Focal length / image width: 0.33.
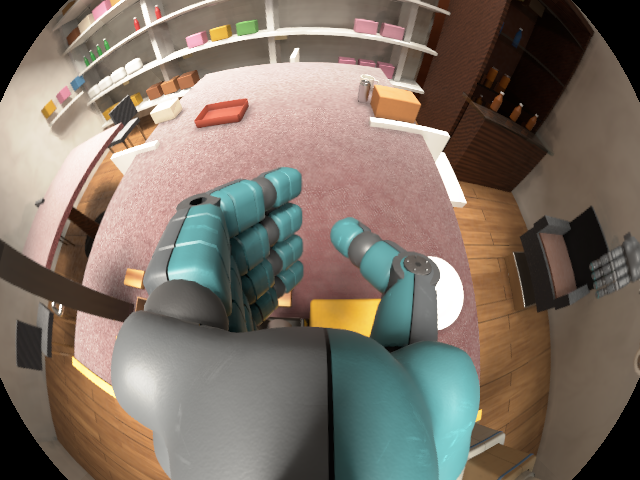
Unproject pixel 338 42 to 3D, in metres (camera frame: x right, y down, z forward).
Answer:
(0.218, -2.324, 1.685)

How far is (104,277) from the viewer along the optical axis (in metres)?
0.50

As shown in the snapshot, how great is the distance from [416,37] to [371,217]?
8.264 ft

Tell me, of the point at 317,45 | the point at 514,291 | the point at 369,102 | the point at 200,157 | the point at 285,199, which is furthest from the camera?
the point at 317,45

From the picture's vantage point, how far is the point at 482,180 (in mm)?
1709

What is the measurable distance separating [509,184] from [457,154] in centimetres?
95.7

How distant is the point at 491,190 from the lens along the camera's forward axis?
69.73 inches

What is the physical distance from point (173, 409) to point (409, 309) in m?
0.10

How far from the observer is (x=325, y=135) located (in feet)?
2.68

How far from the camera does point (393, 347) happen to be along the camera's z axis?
7.6cm

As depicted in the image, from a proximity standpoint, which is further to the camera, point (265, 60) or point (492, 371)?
point (265, 60)

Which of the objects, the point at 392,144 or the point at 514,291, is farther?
the point at 514,291

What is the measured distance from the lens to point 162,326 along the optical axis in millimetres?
32

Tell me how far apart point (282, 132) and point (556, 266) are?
2.09 meters

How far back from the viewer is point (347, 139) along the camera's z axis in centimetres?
80.9

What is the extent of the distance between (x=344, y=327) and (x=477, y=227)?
1.85 meters

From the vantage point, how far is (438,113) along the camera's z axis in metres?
1.69

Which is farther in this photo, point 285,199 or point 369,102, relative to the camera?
point 369,102

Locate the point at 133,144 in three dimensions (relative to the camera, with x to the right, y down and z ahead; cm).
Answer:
(-278.5, -142.6, 201.5)

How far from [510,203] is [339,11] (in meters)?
2.93

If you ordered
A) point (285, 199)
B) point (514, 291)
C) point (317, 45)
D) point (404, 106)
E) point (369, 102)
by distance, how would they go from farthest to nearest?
point (317, 45) → point (514, 291) → point (369, 102) → point (404, 106) → point (285, 199)

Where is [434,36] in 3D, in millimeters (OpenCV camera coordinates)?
(1454, -2585, 1461)

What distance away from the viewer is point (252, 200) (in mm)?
109
